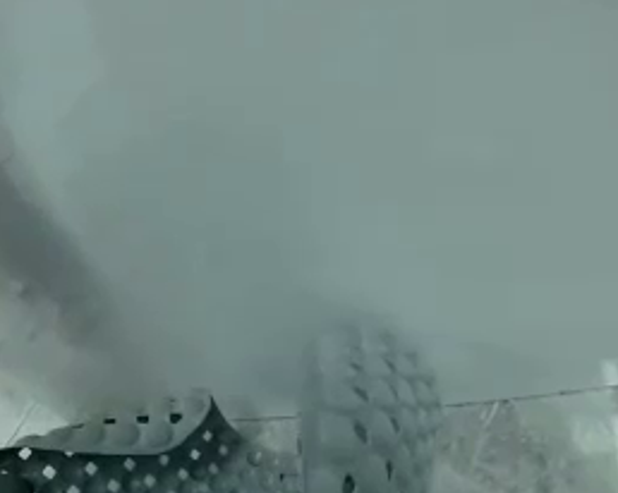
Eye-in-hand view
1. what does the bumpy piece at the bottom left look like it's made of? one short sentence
it looks like it's made of rubber or soft plastic.
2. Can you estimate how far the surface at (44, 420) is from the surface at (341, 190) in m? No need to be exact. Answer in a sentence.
The distance separating the surface at (341, 190) and the surface at (44, 420) is roughly 1.27 meters.
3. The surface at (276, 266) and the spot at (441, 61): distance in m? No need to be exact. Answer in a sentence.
Between the surface at (276, 266) and the spot at (441, 61), the distance is 0.19 meters.
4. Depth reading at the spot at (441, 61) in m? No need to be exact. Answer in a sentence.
By my estimate, the spot at (441, 61) is 0.19 meters from the camera.
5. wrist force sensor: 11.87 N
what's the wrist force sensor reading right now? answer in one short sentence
the wrist force sensor reads 11.87 N.
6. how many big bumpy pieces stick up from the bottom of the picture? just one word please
two
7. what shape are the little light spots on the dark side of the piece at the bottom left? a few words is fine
small diamonds
